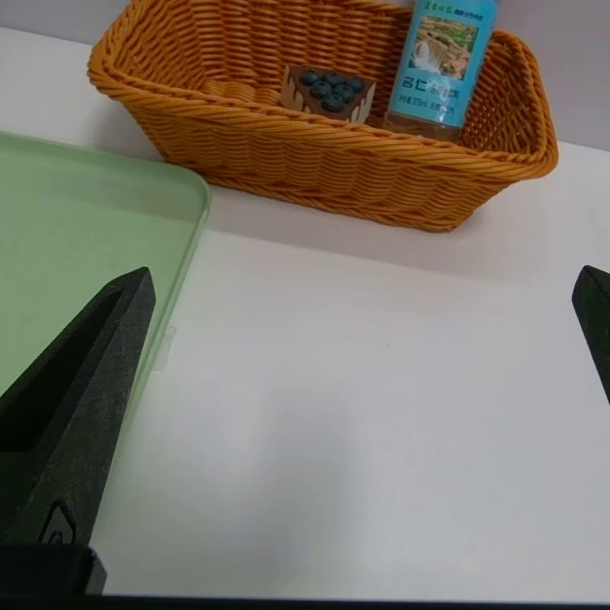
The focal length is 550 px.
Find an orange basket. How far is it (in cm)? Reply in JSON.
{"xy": [191, 56], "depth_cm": 44.7}
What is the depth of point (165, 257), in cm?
34.8
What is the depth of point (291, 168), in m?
0.362
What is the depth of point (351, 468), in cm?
27.9
